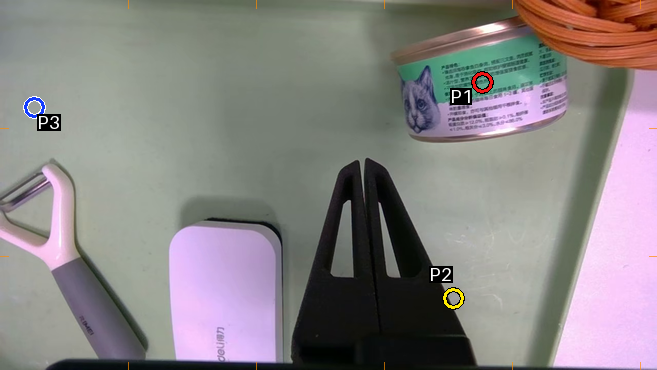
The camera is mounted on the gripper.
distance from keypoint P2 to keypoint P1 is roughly 0.133 metres
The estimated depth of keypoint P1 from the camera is 0.110 metres.
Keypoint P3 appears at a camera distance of 0.200 metres.
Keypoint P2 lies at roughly 0.195 metres from the camera.
